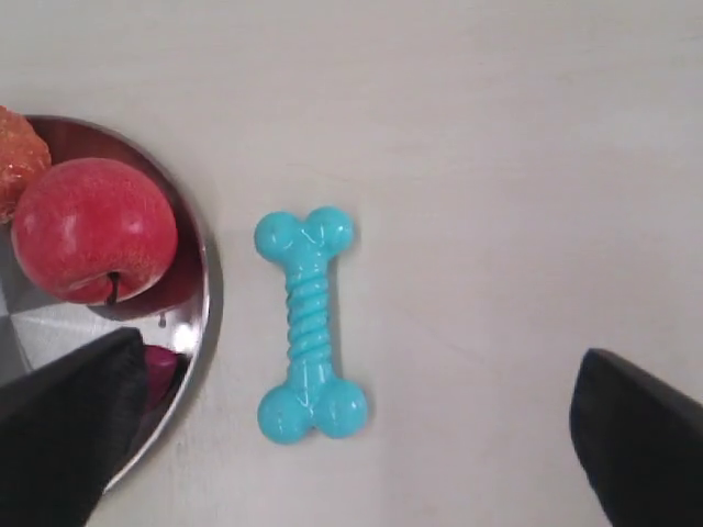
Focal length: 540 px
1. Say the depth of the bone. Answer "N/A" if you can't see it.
About 30.3 cm.
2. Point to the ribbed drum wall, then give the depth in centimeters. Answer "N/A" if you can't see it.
N/A
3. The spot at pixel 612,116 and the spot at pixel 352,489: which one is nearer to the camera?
That would be the spot at pixel 352,489.
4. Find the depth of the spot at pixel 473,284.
I'd say 32.9 cm.
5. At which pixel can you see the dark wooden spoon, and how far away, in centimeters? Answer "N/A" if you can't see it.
N/A
